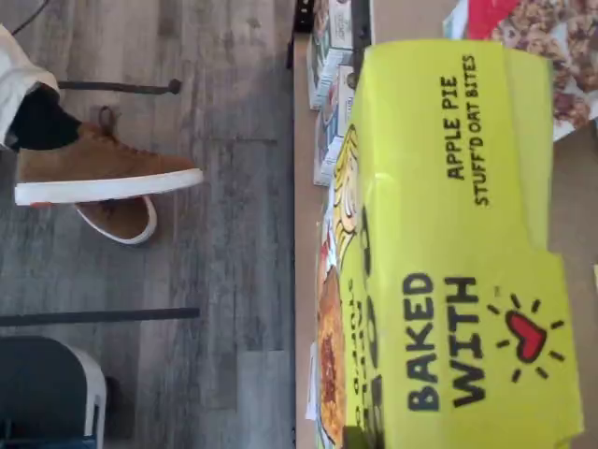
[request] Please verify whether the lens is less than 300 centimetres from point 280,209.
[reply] Yep
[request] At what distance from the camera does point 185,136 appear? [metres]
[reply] 1.13 metres
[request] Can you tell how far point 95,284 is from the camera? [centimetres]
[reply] 103 centimetres
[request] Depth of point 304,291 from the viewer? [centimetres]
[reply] 99 centimetres
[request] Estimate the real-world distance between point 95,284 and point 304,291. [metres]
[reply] 0.38 metres
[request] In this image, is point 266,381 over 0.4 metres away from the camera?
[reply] Yep
